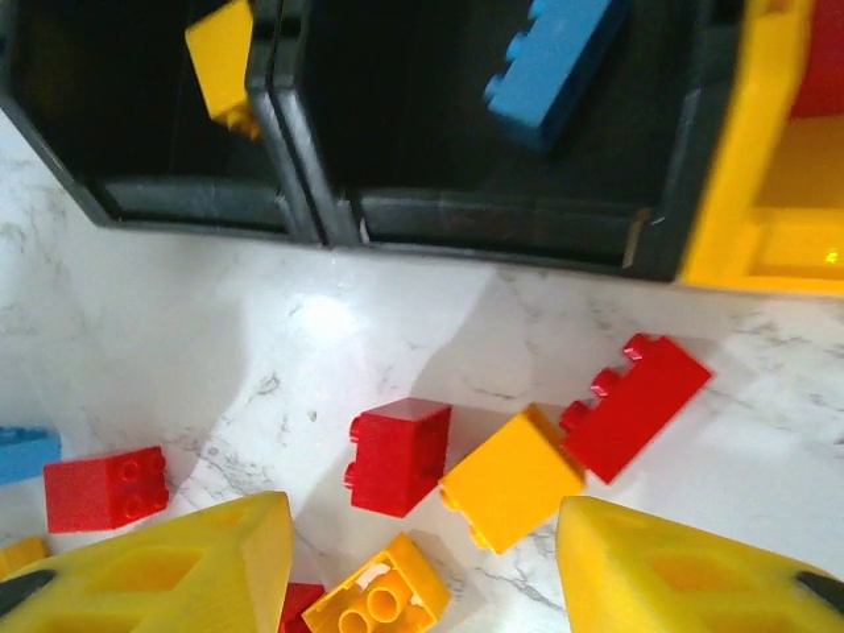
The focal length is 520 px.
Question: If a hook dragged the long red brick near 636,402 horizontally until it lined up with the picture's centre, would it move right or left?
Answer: Left.

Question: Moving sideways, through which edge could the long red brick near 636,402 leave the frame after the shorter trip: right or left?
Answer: Right.

